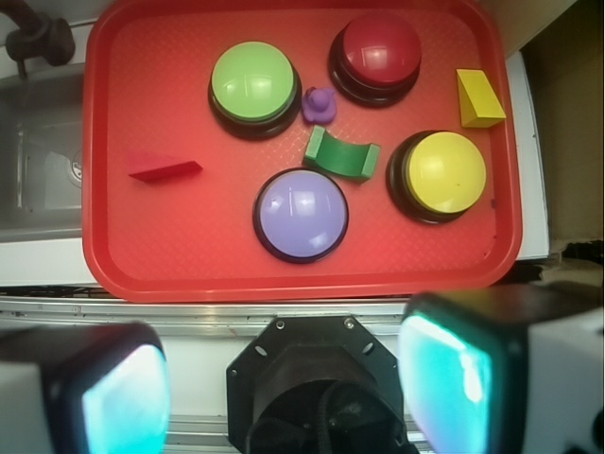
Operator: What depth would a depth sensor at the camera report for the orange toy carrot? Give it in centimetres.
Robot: No orange toy carrot in this image.
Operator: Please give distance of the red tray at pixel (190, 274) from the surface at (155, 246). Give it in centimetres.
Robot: 4.3 cm.
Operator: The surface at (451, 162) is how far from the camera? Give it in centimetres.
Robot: 26.8 cm.
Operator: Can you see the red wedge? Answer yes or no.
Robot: Yes.
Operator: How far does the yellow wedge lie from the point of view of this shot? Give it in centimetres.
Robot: 28.9 cm.
